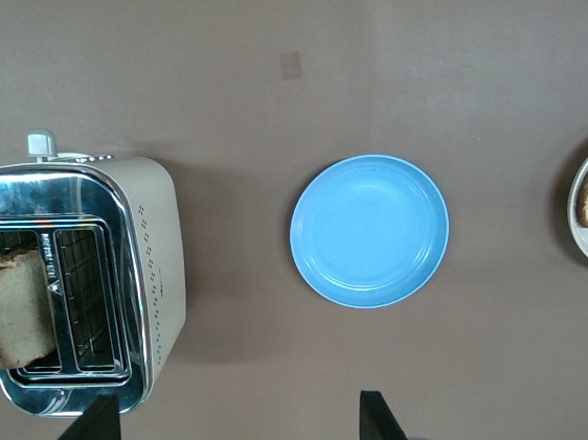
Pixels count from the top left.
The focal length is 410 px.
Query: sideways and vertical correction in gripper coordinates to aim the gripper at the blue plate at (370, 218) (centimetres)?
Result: right by 14.2 and up by 6.7
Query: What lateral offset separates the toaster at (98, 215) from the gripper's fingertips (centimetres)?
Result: left by 13.4
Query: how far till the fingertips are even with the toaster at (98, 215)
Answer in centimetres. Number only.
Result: 18.7
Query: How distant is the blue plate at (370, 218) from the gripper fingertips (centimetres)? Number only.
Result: 39.6
